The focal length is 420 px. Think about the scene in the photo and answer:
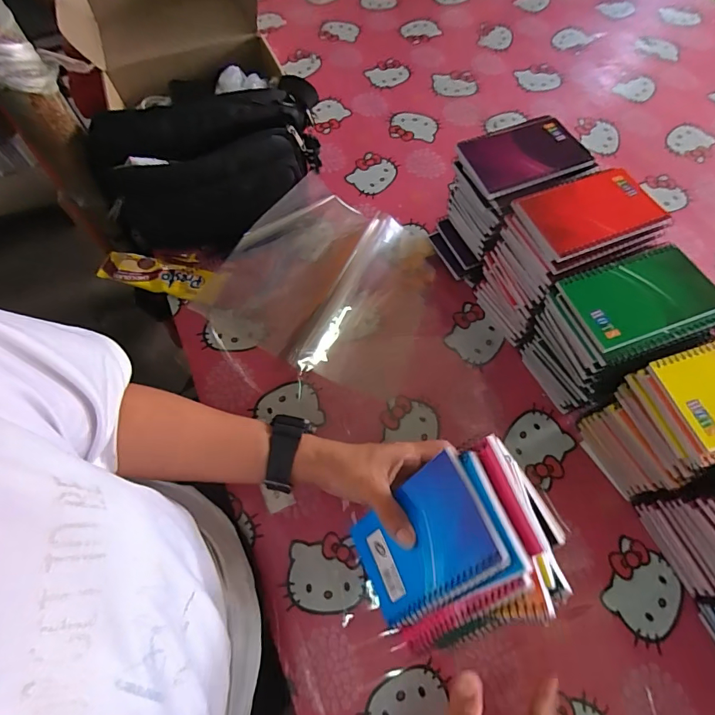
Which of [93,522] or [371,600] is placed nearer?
[93,522]

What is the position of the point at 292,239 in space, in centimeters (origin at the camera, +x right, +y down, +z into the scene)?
(-9.4, -16.9, 60.3)

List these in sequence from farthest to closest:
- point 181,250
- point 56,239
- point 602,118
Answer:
point 56,239 > point 602,118 > point 181,250

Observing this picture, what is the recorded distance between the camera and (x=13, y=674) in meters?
0.17

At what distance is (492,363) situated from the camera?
0.54 meters

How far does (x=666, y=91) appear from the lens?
75.2 cm

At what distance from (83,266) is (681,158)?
182.5 cm

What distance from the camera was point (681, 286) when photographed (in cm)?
39.5

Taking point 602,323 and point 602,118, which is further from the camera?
point 602,118

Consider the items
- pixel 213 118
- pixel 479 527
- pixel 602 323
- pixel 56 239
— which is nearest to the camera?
pixel 479 527

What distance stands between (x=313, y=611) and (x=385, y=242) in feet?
1.53

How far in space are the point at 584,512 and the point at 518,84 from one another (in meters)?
0.74

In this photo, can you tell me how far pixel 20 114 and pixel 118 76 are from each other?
1.046 ft

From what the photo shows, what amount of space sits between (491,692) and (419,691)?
0.216ft

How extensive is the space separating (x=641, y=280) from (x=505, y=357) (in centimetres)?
17.4

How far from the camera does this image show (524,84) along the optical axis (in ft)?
2.51

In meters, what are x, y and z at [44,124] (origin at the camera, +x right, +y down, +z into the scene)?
(-0.347, -0.258, 0.468)

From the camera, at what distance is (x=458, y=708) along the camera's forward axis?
0.28m

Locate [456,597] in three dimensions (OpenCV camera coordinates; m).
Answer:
(0.068, 0.166, 0.290)

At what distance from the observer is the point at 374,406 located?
51.2cm

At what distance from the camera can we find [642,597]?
42.0 centimetres

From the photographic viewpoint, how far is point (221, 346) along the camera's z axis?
1.801 ft

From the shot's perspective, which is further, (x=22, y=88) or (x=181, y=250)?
(x=181, y=250)
